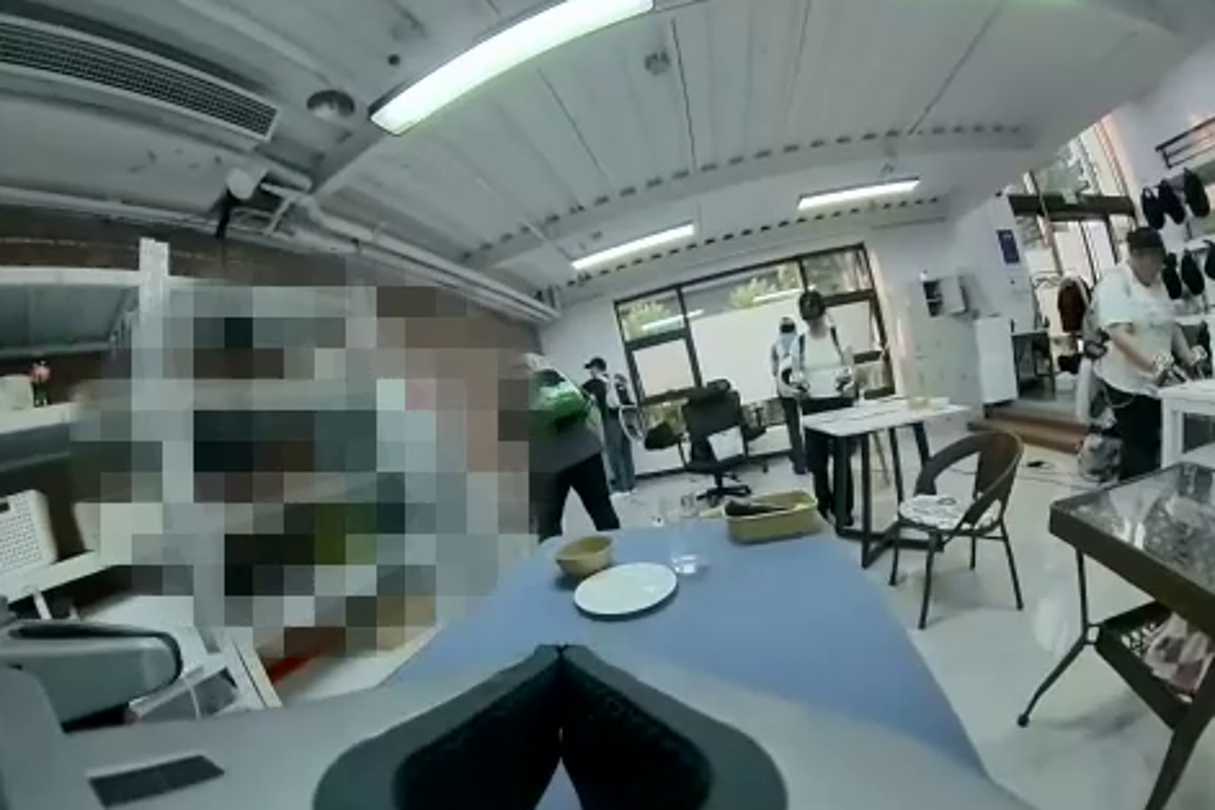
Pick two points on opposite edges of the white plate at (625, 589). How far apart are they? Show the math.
Real span ≈ 15.7 cm
Edges: (577, 599), (678, 579)
Apparent span = sqrt((678 - 577)^2 + (599 - 579)^2) = 103 px
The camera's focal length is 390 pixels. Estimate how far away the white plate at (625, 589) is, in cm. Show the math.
Distance = focal length * real span / apparent span = 390 * 15.7 / 103 = 59.4 cm
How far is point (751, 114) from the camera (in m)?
2.058
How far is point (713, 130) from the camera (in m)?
2.240
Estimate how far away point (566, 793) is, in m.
0.255
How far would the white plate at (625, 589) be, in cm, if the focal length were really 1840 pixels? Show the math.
Distance = focal length * real span / apparent span = 1840 * 15.7 / 103 = 280.5 cm
